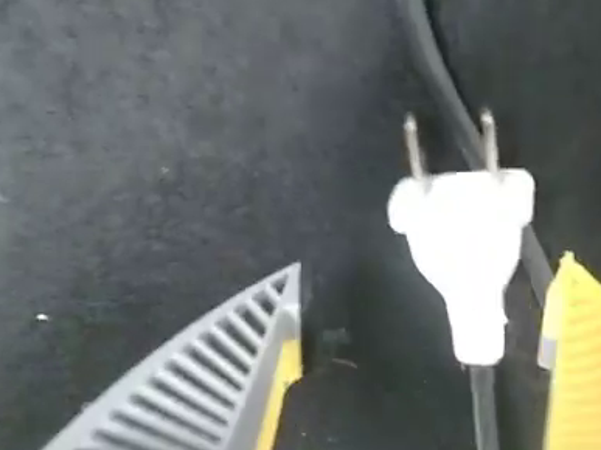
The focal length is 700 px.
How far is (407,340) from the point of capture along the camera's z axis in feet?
0.503

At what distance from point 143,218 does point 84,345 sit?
0.033 m

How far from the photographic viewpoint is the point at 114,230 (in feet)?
0.468

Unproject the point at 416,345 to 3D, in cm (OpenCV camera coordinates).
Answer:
(2.5, 2.6, 15.4)

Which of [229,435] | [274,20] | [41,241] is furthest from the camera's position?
[41,241]

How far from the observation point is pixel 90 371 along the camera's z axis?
15.8cm

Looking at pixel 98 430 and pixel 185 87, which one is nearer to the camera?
pixel 98 430

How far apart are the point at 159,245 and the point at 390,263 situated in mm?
47

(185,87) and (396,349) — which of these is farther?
(396,349)

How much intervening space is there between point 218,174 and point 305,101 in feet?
0.073

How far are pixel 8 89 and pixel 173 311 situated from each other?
5.4cm

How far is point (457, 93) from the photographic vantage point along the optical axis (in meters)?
0.128

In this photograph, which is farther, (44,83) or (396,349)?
(396,349)

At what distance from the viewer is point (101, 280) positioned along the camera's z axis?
0.485 ft

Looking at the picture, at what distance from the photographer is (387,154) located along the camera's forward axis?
0.134m

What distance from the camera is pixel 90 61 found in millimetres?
128

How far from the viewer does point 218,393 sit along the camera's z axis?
0.102 meters

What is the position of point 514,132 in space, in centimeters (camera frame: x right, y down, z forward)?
(4.1, -1.8, 13.2)

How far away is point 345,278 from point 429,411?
0.132 feet

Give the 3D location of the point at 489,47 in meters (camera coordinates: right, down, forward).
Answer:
(0.034, -0.032, 0.125)

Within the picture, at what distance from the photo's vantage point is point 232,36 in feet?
0.411

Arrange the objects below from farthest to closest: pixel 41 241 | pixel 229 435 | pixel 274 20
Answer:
pixel 41 241 > pixel 274 20 > pixel 229 435

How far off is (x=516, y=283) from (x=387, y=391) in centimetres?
3.8
